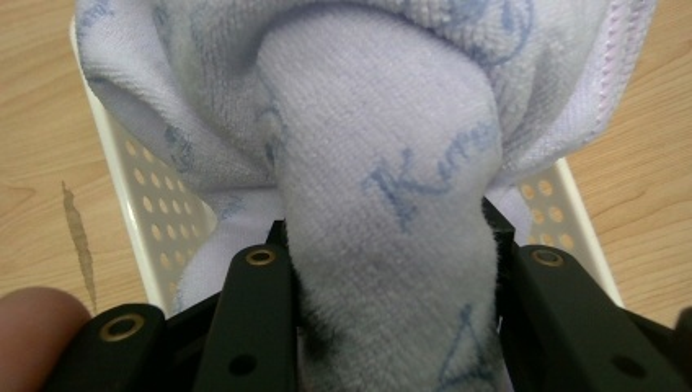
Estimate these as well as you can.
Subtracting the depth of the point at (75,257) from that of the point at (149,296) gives -7.8 centimeters.
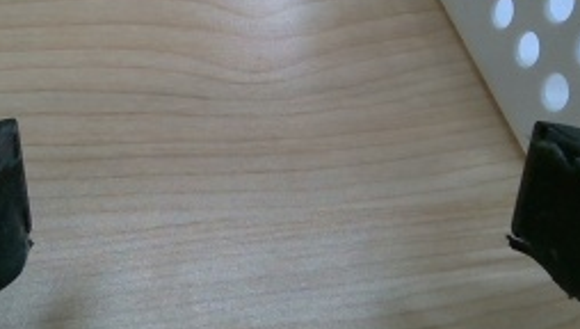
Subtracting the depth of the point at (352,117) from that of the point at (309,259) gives -2.6 centimeters.
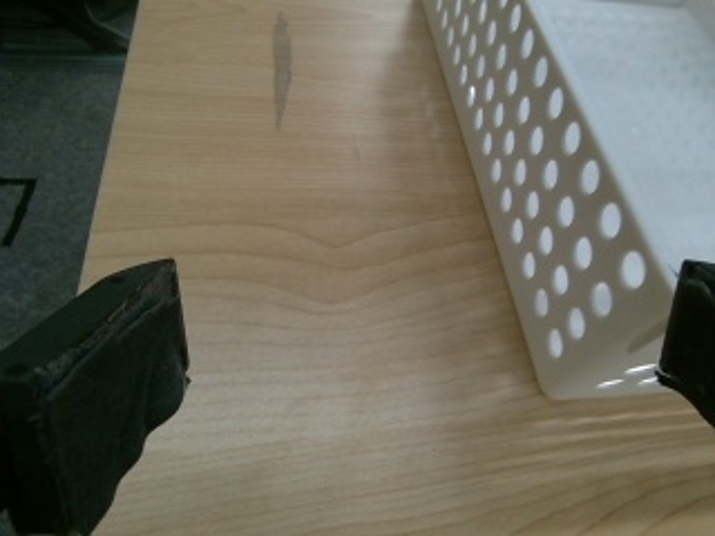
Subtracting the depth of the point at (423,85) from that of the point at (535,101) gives -9.4 centimeters.
